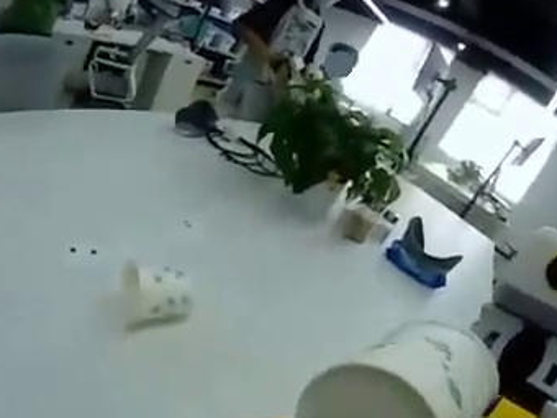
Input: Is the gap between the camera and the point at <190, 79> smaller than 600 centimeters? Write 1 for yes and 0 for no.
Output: 1
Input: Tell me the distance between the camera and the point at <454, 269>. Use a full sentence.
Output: The z-distance from the camera to the point at <454, 269> is 101.0 centimeters.
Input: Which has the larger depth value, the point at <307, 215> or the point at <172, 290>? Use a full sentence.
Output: Between the point at <307, 215> and the point at <172, 290>, the more distant from the lens is the point at <307, 215>.
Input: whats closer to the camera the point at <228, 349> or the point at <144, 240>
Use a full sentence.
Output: Looking at the point at <228, 349> and the point at <144, 240>, what sits nearer the lens is the point at <228, 349>.
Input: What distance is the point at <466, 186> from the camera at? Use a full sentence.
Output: The point at <466, 186> is at a depth of 369.8 centimeters.
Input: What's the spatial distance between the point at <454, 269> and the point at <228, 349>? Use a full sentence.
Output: distance from the point at <454, 269> to the point at <228, 349> is roughly 87.4 centimeters
